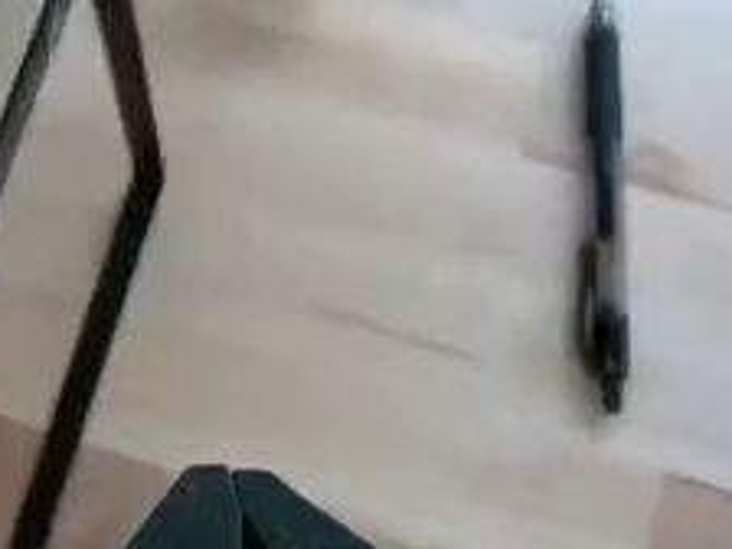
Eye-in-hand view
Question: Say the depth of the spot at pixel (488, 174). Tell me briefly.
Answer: That's 36.6 cm.

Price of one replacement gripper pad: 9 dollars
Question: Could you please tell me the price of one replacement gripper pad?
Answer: One replacement gripper pad costs 9 dollars.

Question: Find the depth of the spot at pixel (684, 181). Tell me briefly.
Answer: I'd say 37.4 cm.

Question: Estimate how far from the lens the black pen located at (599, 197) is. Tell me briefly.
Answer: 36.3 cm from the camera.

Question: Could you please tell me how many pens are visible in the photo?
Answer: One pen.

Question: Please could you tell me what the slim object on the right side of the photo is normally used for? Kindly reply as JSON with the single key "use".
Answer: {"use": "writing"}

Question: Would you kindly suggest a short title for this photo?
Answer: Still Life on a Wooden Surface

